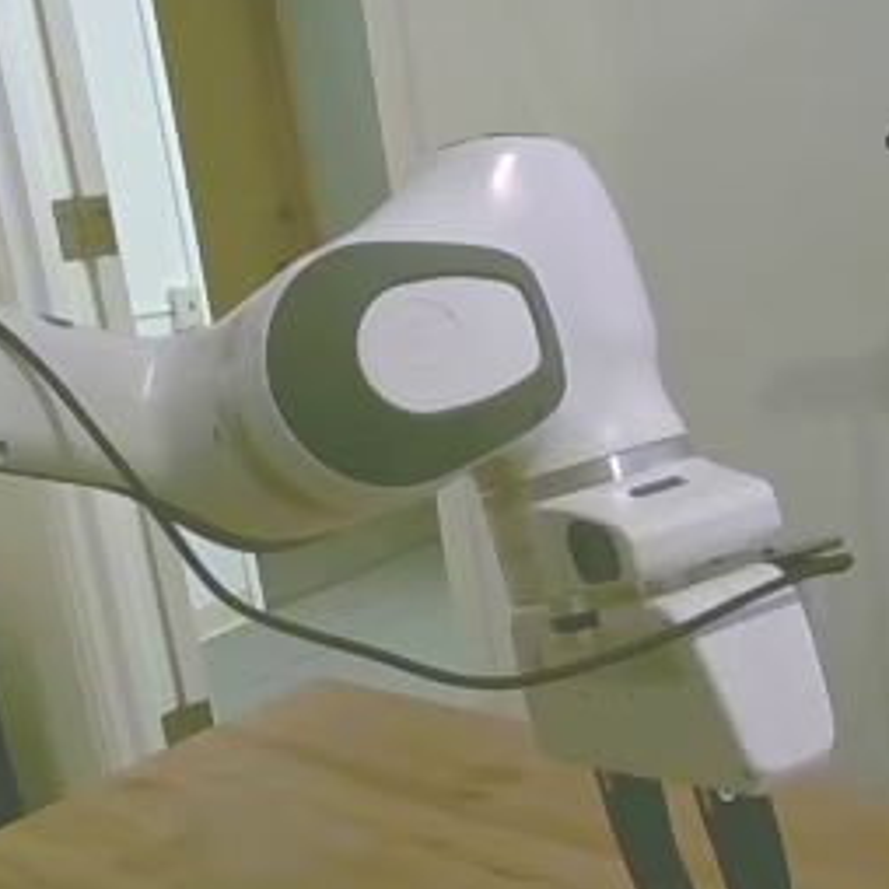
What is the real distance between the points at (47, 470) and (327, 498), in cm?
11.9
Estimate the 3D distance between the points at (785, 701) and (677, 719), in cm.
4.9
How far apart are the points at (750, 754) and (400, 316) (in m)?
0.187
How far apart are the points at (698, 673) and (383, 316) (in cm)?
15.9
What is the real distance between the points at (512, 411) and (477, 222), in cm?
7.6
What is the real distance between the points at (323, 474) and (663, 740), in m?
0.161
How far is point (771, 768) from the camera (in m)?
0.463
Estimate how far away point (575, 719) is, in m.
0.588
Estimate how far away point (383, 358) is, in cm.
45.7
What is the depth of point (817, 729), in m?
0.466
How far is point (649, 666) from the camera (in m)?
0.514
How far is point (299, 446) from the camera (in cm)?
46.0
